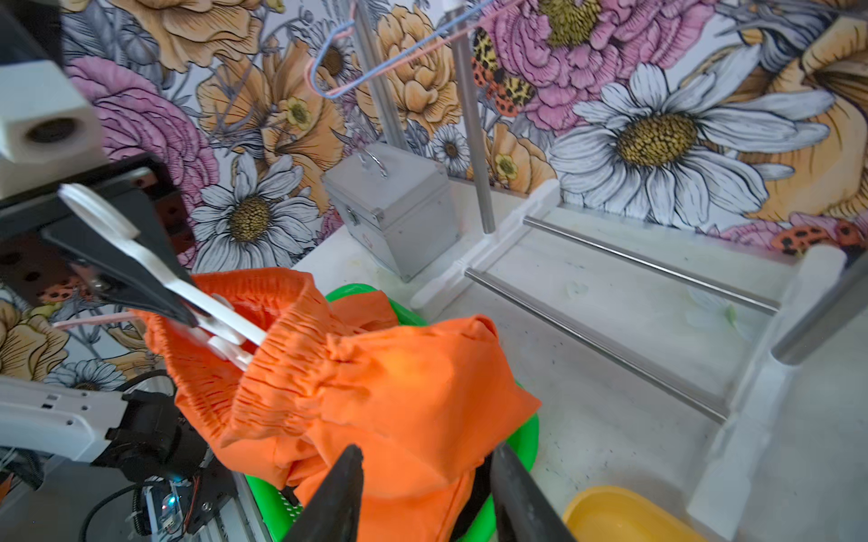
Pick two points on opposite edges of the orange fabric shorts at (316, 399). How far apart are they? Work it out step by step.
Real span ≈ 24.2 cm
Edges: (270, 482), (376, 292)
Span in the image = √((376 - 270)² + (482 - 292)²) = 218 px
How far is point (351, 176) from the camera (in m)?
0.615
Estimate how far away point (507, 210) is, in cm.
65.5
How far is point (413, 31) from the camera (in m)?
0.646
